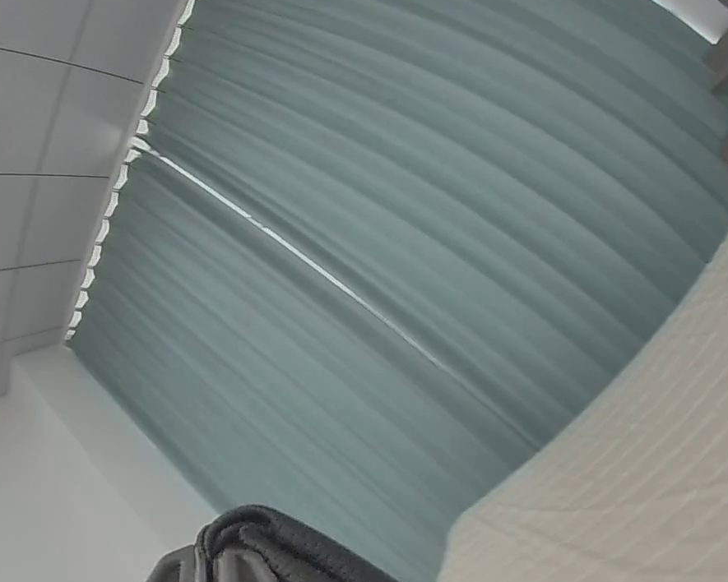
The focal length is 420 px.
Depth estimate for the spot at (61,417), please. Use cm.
The depth is 214.7 cm.
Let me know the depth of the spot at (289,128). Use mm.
I'd estimate 1930 mm.
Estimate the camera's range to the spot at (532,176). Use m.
The depth is 1.684 m.
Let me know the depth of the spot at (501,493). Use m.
Somewhere near 1.469 m.
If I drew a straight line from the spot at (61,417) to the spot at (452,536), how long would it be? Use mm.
~2344 mm
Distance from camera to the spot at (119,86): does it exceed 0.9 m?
Yes.
